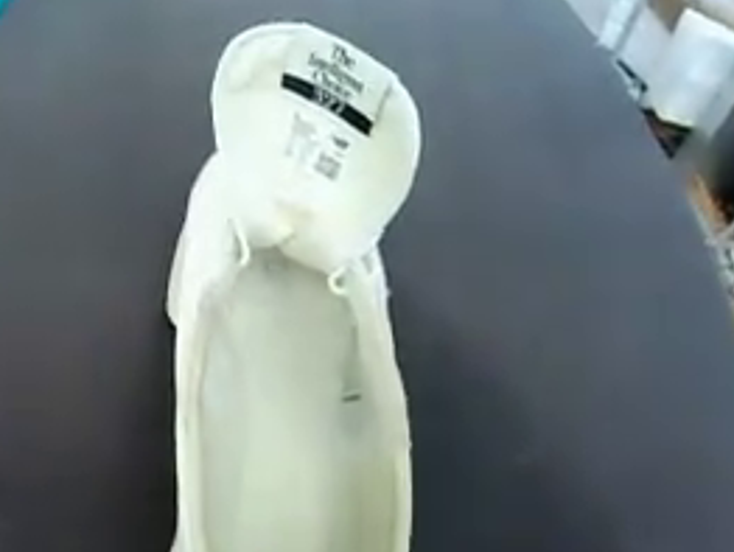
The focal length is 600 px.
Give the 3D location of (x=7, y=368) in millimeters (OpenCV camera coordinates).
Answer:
(-181, 43, 258)

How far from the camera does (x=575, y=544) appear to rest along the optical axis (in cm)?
27.8

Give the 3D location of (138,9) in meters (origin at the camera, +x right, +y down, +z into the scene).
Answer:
(-0.194, -0.257, 0.485)

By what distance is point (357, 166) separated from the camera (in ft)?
0.675

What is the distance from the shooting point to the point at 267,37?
0.183m

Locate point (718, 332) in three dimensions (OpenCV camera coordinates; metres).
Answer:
(0.280, 0.029, 0.406)

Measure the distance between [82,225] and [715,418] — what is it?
434 mm

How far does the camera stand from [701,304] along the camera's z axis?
41.8 centimetres

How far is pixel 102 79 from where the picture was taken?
1.344 feet

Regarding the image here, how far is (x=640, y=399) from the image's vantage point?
1.135ft

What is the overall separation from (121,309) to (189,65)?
237 mm

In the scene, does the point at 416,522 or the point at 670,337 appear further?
the point at 670,337

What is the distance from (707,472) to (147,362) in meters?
0.352

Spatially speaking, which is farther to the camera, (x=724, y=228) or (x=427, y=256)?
(x=724, y=228)

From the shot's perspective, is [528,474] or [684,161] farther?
[684,161]

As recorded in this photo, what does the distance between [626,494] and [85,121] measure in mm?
424

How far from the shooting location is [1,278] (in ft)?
0.946

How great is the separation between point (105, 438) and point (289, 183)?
0.488 ft

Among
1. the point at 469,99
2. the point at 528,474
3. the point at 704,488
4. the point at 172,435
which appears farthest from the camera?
the point at 469,99

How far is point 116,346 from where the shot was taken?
281mm

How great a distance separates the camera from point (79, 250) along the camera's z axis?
12.23 inches

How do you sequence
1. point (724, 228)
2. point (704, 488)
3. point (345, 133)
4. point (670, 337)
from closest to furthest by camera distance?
point (345, 133) → point (704, 488) → point (670, 337) → point (724, 228)

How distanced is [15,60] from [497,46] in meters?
0.448
